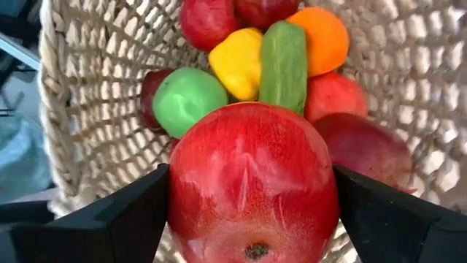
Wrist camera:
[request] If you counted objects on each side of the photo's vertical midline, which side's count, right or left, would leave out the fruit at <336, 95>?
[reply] Left
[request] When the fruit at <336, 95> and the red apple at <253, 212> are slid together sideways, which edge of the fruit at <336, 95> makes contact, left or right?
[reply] Left
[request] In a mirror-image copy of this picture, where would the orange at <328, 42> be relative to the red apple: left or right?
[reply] Left
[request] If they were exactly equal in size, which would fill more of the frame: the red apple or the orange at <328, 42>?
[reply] The red apple
